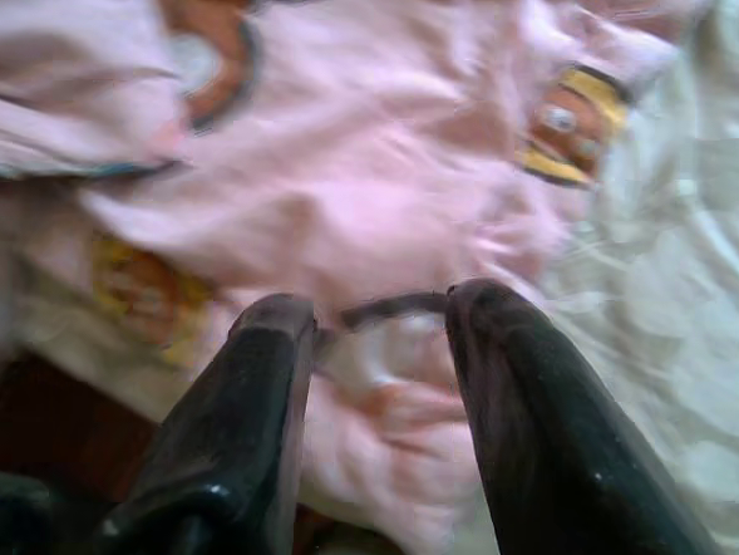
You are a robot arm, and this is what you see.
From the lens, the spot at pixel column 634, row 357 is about 254 mm away.
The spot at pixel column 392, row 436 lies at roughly 235 mm from the camera.
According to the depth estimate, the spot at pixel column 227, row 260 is 238 mm from the camera.
